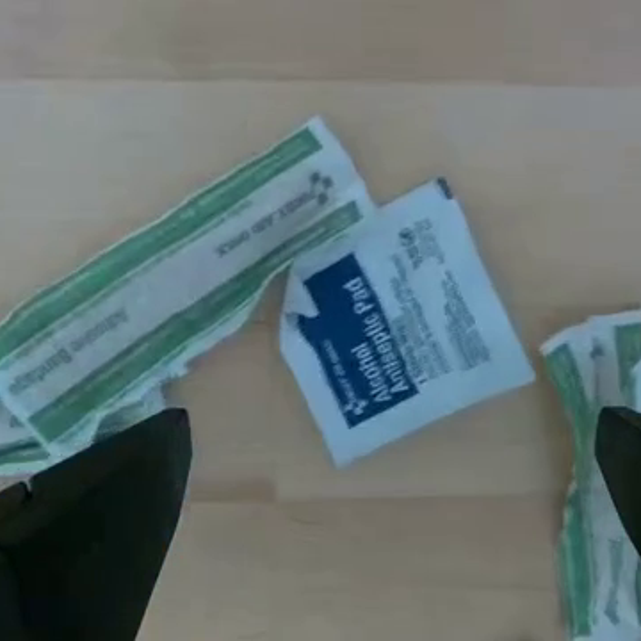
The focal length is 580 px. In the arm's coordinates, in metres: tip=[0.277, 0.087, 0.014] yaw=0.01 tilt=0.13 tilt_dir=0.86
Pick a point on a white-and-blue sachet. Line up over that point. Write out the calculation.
White-and-blue sachet: at (403, 321)
Spot straight below the gripper: (374, 386)
Error right in the picture ≈ 0.006 m
Error up in the picture ≈ 0.015 m
Picture right, in the arm's axes = (cos(yaw), sin(yaw)) = (cos(0.01), sin(0.01)) = (1.000, 0.010)
Picture up, in the arm's axes = (-sin(yaw), cos(yaw)) = (-0.010, 1.000)
Move = error right × picture right + error up × picture up = 0.006 × (1.000, 0.010) + 0.015 × (-0.010, 1.000) = (0.006, 0.015) m
New position = tip + move = (0.277, 0.087) + (0.006, 0.015) = (0.283, 0.102) m
Length of the move = √(0.006² + 0.015²) = 0.016 m
Lined up to begin with (within 0.02 m)? 0.016 < 0.02, so yes
